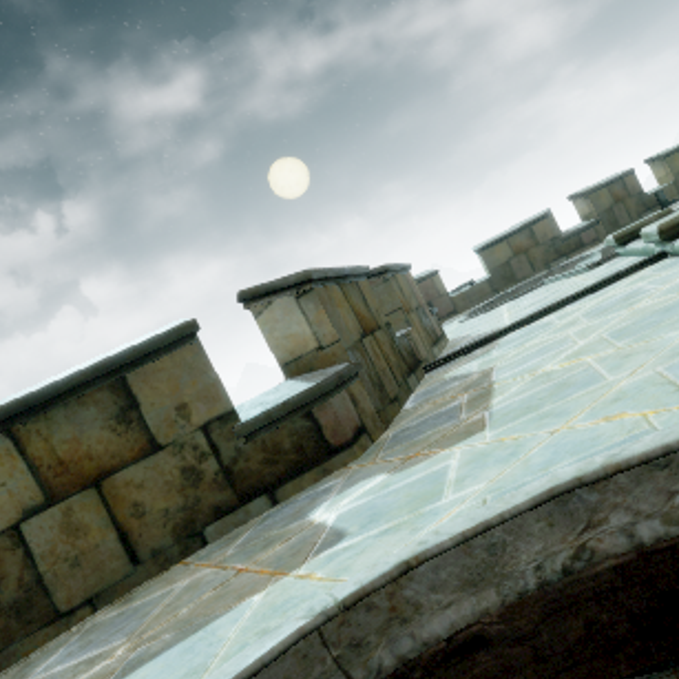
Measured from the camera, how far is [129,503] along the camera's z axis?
4.71 m

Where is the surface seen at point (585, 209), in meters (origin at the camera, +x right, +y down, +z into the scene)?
(6.86, -3.58, 19.51)

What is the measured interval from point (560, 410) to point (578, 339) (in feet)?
6.67

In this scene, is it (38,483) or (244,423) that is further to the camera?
(244,423)

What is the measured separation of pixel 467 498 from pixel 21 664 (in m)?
2.93

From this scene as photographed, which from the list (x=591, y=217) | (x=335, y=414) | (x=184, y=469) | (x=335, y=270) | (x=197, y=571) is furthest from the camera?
(x=591, y=217)

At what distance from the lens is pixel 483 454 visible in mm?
3482

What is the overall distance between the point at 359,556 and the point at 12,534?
8.45 feet

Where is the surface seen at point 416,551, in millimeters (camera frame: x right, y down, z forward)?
(270, 734, 2406)

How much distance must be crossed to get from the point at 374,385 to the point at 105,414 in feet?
7.62

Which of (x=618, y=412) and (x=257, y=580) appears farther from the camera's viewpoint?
(x=257, y=580)

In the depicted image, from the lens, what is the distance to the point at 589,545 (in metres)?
2.25

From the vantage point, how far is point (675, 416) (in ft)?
8.52

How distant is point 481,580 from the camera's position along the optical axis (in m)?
2.34

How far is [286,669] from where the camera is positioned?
2.23 m

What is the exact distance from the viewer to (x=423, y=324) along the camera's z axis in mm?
10233

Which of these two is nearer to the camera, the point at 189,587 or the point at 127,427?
the point at 189,587

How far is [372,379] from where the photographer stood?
20.2ft

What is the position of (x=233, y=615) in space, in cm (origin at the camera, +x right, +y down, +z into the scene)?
(-44, 117, 297)

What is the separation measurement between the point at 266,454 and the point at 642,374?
2626 millimetres

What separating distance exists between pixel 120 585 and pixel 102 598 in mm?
128

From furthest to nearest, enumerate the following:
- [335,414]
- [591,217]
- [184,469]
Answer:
1. [591,217]
2. [335,414]
3. [184,469]

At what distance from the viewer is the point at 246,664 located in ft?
7.19
